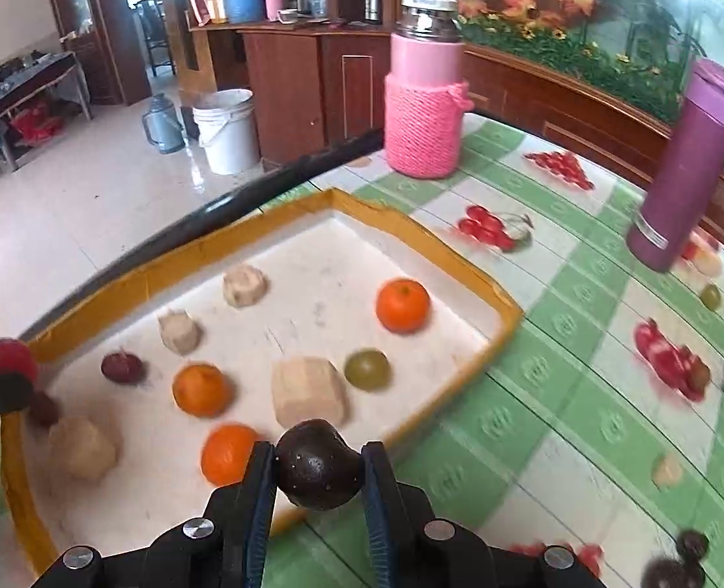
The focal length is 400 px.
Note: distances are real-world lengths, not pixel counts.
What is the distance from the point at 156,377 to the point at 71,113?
4219 mm

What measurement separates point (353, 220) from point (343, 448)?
0.231 metres

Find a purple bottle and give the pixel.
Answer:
[689,166]

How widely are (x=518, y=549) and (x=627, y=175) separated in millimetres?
1120

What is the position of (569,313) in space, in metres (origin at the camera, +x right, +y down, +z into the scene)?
(0.161, 0.010, 0.280)

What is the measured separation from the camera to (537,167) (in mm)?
440

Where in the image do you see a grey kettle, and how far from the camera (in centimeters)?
(162, 124), 193.3 centimeters

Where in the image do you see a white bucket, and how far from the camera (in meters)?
[227,130], 1.651 meters

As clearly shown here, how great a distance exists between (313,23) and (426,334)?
4.574 feet

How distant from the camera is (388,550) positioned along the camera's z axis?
6.9cm

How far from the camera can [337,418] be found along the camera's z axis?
0.202 metres

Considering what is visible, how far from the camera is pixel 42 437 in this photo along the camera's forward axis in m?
0.186

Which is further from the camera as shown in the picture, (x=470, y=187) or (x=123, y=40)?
(x=123, y=40)

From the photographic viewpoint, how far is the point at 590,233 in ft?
1.172

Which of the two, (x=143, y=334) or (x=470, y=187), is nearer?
(x=143, y=334)

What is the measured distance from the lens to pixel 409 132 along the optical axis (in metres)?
0.358

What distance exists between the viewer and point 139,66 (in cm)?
281.9

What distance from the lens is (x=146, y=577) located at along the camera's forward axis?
0.165 feet

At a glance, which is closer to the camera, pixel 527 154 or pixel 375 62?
pixel 527 154

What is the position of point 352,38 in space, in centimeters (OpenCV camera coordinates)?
(-0.5, -86.4, 115.0)

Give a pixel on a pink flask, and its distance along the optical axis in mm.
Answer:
(425,111), 336 mm
